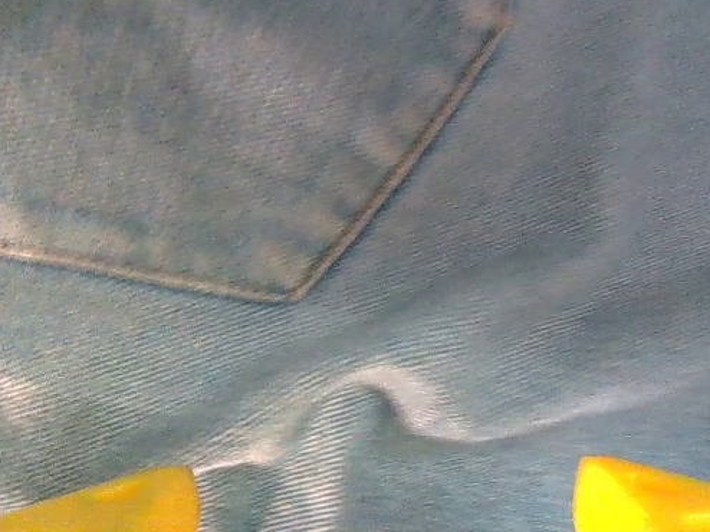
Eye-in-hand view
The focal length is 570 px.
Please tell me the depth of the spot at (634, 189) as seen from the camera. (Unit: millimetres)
152
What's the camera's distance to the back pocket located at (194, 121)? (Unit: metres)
0.132
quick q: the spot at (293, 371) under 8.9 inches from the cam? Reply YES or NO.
YES.
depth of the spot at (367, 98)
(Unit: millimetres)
139
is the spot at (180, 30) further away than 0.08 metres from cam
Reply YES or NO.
YES.
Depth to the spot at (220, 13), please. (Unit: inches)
5.2
